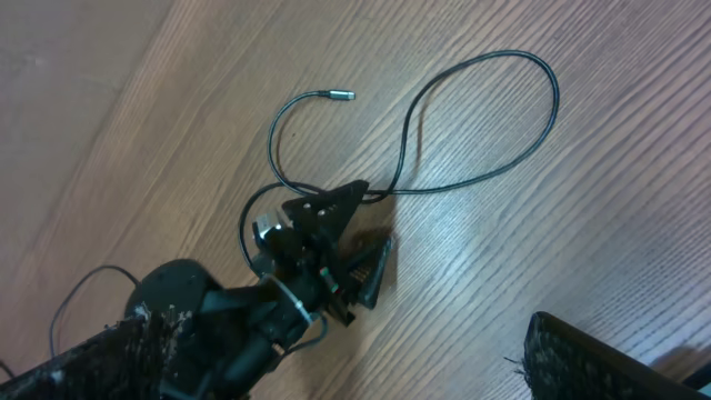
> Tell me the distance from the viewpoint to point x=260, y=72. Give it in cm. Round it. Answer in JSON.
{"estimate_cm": 47}
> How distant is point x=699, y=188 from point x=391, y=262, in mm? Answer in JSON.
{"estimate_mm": 281}
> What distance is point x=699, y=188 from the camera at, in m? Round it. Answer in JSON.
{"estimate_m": 0.30}
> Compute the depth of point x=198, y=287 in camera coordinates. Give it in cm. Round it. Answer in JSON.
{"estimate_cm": 23}
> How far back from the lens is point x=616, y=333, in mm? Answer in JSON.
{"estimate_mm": 324}
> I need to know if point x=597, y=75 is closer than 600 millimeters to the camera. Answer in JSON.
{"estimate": true}
